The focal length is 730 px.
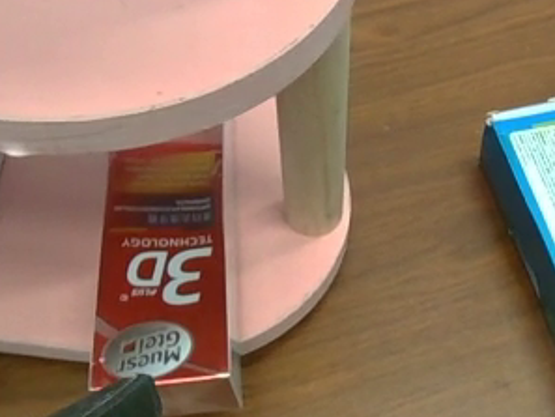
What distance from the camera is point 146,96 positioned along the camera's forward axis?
215mm

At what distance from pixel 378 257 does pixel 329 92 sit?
13.2cm

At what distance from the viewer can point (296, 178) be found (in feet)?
1.13

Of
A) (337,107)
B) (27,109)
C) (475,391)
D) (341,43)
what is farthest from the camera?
(475,391)

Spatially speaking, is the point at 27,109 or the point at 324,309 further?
the point at 324,309

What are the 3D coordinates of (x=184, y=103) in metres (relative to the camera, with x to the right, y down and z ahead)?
(-0.025, -0.029, 0.215)

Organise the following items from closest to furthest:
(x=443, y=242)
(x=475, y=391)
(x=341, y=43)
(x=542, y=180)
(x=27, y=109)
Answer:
(x=27, y=109)
(x=341, y=43)
(x=475, y=391)
(x=542, y=180)
(x=443, y=242)

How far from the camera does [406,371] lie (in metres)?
0.36

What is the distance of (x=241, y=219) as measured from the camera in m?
0.39

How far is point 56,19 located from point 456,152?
27.3 centimetres

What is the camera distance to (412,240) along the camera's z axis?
410 millimetres

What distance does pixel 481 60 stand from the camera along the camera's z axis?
0.49m

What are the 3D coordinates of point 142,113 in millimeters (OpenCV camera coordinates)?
(-36, -26, 213)

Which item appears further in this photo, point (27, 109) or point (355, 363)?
point (355, 363)

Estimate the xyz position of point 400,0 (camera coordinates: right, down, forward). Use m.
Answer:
(0.088, -0.146, 0.522)

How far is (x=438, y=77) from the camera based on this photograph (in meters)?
0.48

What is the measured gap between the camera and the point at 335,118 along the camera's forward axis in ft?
1.03

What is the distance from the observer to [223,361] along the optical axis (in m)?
0.30

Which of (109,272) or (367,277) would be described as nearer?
(109,272)

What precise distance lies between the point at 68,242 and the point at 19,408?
8.4 cm

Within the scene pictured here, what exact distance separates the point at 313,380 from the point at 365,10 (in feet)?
0.90

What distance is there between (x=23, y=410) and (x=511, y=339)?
0.25m

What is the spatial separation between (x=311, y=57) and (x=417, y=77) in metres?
0.26
